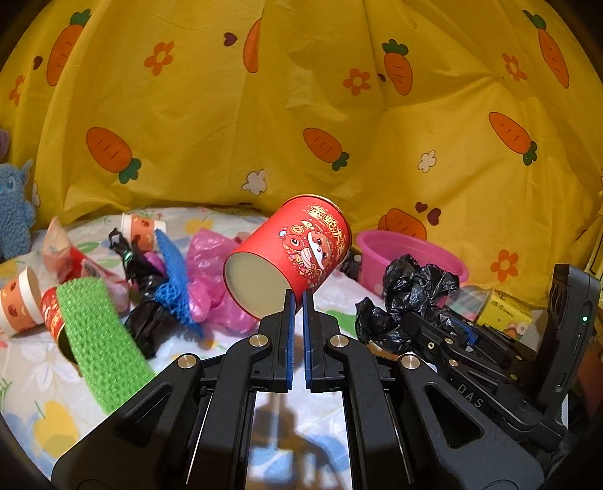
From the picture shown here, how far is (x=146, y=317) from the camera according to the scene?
0.167 metres

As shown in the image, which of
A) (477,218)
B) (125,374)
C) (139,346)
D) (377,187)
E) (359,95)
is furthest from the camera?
(377,187)

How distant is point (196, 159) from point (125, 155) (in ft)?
0.592

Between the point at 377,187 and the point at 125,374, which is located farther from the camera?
the point at 377,187

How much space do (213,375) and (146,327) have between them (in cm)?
15.8

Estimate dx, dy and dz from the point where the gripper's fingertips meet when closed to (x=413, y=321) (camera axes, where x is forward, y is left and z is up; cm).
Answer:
(2.3, -8.9, -2.8)

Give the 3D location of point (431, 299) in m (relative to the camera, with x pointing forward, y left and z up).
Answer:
(0.167, -0.113, -0.050)

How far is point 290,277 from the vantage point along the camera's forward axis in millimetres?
124

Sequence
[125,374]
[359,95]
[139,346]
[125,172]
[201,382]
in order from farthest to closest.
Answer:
[359,95], [125,172], [139,346], [125,374], [201,382]

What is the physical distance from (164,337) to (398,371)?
0.782ft

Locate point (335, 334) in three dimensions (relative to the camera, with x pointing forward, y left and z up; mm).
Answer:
(85, -15, -37)

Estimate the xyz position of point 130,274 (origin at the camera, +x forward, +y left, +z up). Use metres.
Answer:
(0.182, 0.167, -0.035)

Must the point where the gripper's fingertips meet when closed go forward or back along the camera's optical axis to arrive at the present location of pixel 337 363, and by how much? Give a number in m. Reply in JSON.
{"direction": "back", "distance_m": 0.060}

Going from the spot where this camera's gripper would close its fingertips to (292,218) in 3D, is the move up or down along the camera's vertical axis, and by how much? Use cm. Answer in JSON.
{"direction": "up", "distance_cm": 4.9}

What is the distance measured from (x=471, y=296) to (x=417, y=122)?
0.500m

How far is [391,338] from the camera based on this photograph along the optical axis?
15.7 centimetres

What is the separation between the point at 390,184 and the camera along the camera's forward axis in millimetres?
641

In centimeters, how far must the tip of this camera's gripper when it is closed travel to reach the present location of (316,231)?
4.5

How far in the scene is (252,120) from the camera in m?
0.419

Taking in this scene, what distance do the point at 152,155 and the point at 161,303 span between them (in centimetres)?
37.4

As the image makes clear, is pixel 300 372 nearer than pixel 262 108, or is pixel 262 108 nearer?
pixel 300 372

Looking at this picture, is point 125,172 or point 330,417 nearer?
point 330,417

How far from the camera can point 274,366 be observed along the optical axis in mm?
70

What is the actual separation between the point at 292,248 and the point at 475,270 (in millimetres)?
591

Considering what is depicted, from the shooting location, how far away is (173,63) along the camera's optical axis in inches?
12.05

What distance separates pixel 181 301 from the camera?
199 millimetres

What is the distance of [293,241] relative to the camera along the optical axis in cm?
13.5
